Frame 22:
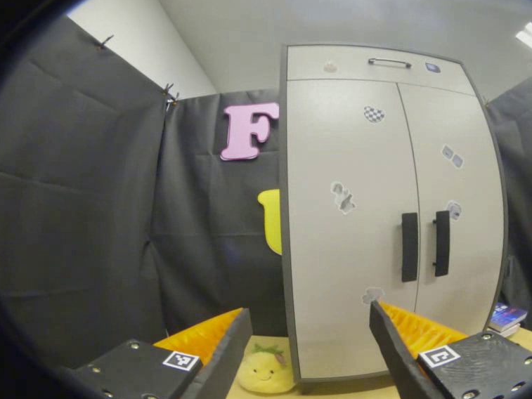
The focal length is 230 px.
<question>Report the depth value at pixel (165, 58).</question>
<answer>I'd say 1.374 metres.</answer>
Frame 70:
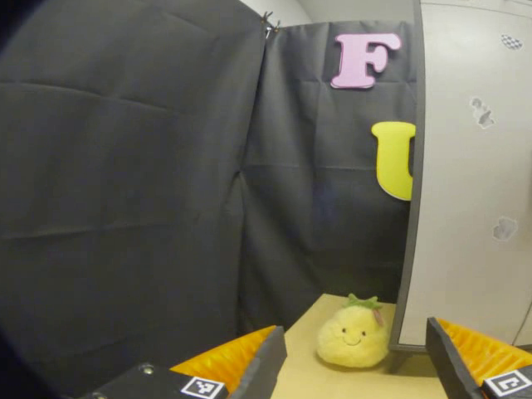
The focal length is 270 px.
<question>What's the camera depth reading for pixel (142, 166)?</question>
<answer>The camera is 0.684 metres from pixel (142, 166).</answer>
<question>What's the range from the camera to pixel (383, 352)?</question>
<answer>Depth: 0.491 metres.</answer>
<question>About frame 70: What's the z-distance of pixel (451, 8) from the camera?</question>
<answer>It's roughly 0.303 metres from the lens.</answer>
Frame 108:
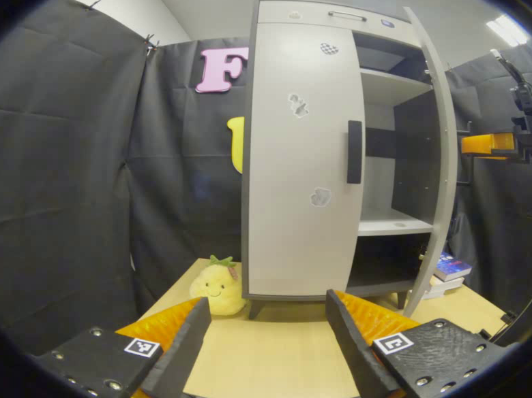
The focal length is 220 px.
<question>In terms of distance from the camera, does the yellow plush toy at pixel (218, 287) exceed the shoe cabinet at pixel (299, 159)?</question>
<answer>yes</answer>
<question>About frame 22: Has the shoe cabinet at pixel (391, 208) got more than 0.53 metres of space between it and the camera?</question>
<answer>no</answer>
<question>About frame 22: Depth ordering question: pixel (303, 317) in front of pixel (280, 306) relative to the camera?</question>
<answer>yes</answer>
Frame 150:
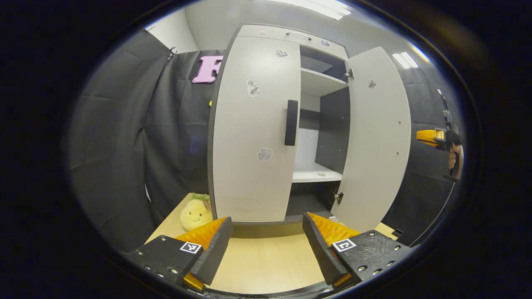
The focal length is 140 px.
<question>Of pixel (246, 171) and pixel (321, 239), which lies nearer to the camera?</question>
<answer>Pixel (321, 239), I think.</answer>
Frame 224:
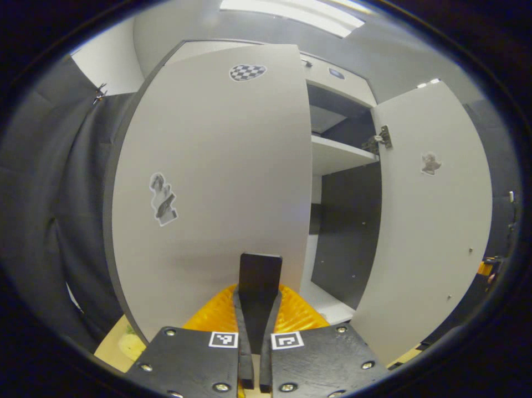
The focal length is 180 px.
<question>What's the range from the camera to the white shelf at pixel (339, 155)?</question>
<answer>0.341 metres.</answer>
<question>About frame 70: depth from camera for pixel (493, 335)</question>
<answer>Approximately 0.322 metres.</answer>
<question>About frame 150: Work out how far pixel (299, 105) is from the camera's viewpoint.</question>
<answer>0.409 metres or so.</answer>
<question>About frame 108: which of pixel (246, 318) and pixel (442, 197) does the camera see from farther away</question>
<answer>pixel (246, 318)</answer>
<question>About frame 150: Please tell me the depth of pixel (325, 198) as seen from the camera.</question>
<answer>The camera is 0.628 metres from pixel (325, 198).</answer>
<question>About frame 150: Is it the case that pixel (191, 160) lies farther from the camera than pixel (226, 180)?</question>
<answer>yes</answer>
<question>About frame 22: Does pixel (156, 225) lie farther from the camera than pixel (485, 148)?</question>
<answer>yes</answer>
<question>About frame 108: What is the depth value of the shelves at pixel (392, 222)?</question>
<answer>The shelves at pixel (392, 222) sits about 0.589 metres away.</answer>
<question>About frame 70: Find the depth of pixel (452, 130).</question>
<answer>I'd say 0.348 metres.</answer>
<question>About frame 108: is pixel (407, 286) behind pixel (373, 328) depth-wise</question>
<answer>yes</answer>
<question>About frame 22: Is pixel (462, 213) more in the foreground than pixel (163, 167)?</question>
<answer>yes</answer>
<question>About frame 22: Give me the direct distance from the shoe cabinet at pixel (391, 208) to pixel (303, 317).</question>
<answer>Straight line: 0.308 metres.</answer>
